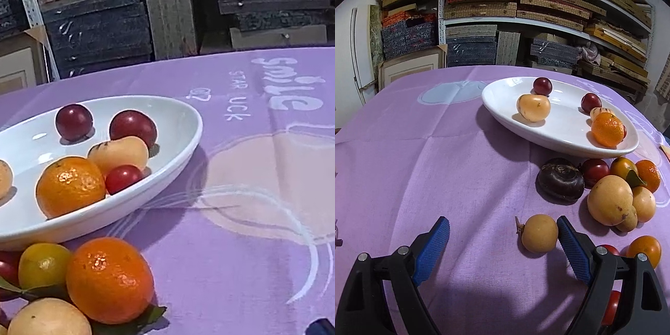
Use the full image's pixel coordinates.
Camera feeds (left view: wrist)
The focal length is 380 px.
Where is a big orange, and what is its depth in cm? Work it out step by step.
Pixel: (110, 281)
Edges: (76, 248), (142, 314)
Size in pixels = √((142 − 76)² + (314 − 248)²) = 93 px
True size ≈ 4.8 cm
Depth = focal length × true size / size in pixels = 380 × 4.8 / 93 = 19.6 cm
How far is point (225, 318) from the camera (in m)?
0.193
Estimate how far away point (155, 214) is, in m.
0.280
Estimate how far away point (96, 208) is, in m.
0.219
